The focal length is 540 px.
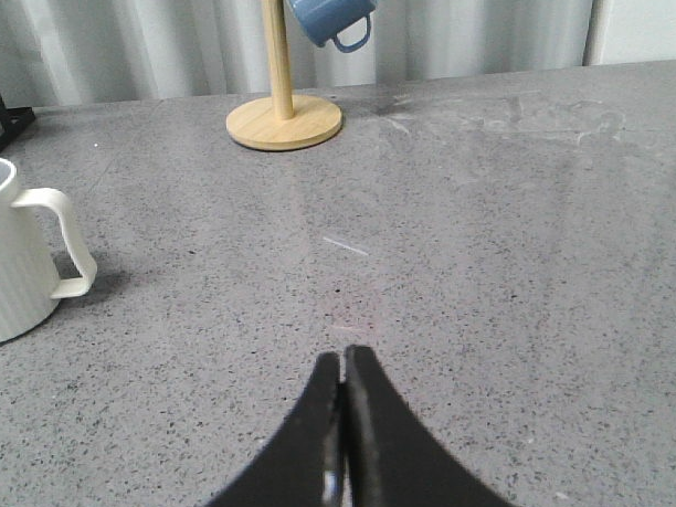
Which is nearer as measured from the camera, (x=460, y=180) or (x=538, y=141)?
(x=460, y=180)

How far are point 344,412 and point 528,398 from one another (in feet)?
0.738

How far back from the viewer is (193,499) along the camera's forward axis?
25.4 cm

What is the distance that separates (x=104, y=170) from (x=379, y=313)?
349mm

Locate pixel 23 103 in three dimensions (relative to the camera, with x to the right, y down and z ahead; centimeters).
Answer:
(-42.1, -20.1, 73.4)

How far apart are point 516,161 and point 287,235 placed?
0.743ft

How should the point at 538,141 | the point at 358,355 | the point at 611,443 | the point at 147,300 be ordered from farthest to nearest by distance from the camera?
the point at 538,141 > the point at 147,300 > the point at 611,443 > the point at 358,355

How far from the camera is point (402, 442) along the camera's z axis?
0.255ft

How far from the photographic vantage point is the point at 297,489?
0.067 m

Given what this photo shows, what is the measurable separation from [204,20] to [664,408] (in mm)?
644

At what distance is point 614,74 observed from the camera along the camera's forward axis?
25.91 inches

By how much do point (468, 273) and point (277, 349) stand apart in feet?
0.462

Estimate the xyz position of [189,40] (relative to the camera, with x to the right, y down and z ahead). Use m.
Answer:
(-0.189, -0.272, 0.695)

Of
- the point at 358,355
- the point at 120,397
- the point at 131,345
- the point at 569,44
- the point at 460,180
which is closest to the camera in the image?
the point at 358,355

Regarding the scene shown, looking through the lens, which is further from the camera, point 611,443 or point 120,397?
point 120,397

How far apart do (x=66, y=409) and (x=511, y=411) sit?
23.8cm

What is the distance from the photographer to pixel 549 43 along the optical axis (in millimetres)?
702

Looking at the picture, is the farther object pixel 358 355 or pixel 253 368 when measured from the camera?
pixel 253 368

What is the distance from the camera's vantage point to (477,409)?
283mm

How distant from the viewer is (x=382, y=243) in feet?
1.342

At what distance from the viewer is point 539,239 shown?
1.309ft

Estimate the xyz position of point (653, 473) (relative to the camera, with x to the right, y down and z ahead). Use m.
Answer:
(0.142, 0.099, 0.249)

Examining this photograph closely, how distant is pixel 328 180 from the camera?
49.7 centimetres
